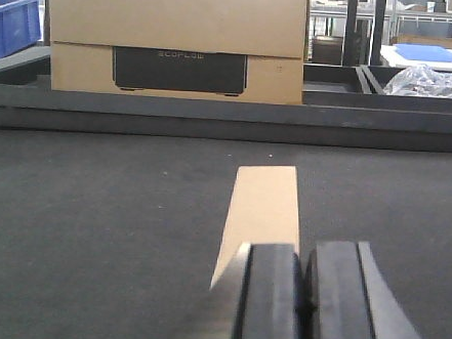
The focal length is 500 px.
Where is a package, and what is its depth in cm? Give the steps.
Pixel: (132, 35)
Edge pixels: (50, 28), (305, 46)
Size in the image = √((305 − 50)² + (46 − 28)²) = 256 px
Real size ≈ 47.5 cm
Depth = focal length × real size ÷ size in the image = 500 × 47.5 ÷ 256 = 92.8 cm
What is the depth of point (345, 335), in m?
0.084
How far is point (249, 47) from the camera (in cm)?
94.2
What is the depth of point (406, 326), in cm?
8.9
